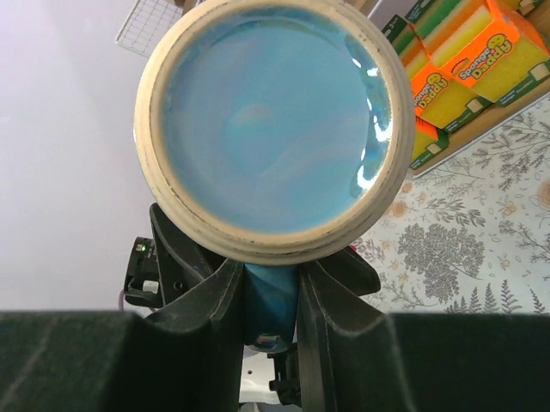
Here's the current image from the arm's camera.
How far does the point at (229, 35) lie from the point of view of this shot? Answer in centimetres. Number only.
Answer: 9.3
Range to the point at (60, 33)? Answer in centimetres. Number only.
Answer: 56.0
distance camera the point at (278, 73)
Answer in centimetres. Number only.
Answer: 9.4
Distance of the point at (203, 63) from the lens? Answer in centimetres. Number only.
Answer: 9.2
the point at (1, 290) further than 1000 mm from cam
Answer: No
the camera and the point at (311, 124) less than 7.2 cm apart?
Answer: No
